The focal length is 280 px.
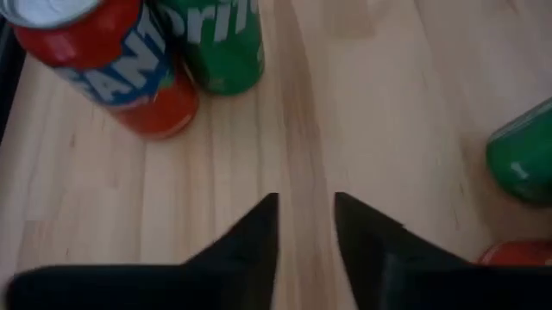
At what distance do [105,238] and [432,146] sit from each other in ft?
0.863

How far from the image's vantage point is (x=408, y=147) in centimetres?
22.2

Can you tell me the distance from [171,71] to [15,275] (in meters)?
0.190

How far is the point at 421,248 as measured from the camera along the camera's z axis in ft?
0.208

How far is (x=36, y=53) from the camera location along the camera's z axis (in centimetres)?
13.2

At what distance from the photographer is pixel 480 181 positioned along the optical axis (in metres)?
0.210

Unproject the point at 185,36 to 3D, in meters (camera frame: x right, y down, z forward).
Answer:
(-0.059, -0.076, 0.175)

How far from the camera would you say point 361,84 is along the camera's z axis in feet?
0.796

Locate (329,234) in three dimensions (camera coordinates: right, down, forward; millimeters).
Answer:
(37, 56, 203)

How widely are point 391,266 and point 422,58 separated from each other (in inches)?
9.59

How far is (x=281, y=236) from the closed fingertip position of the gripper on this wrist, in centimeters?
10.2

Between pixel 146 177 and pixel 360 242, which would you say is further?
pixel 146 177

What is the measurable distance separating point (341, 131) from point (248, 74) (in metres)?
0.088

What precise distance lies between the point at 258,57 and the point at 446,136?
164mm

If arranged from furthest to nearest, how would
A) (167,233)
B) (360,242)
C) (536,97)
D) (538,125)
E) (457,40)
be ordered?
(457,40) > (536,97) > (167,233) > (538,125) > (360,242)

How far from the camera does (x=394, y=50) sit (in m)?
0.253

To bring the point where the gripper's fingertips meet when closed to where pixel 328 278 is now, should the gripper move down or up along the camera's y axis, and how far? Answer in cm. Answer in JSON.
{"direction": "down", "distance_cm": 6.5}

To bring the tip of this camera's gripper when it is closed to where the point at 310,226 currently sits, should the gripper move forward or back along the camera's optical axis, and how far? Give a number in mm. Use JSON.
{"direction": "forward", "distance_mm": 95}

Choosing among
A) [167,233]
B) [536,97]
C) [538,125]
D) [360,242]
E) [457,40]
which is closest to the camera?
[360,242]

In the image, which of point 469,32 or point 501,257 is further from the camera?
point 469,32

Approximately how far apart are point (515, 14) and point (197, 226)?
343 millimetres

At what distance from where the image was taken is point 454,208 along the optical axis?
20.4 centimetres

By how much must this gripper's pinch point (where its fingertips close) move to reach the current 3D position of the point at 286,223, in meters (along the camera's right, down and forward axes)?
(-0.004, 0.030, 0.097)

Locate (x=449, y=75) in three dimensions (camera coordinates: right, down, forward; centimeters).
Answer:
(15.0, -7.2, 24.2)

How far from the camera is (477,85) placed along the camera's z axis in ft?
0.779

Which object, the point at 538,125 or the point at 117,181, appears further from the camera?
the point at 117,181

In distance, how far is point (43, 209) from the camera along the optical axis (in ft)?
0.718
